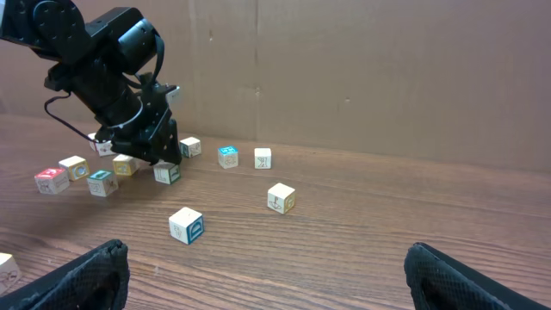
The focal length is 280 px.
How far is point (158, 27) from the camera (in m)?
0.599
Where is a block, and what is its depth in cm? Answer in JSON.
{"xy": [186, 224], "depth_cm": 33.9}
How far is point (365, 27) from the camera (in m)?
0.518
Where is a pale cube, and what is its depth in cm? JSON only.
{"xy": [75, 164], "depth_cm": 46.8}
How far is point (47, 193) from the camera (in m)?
0.437
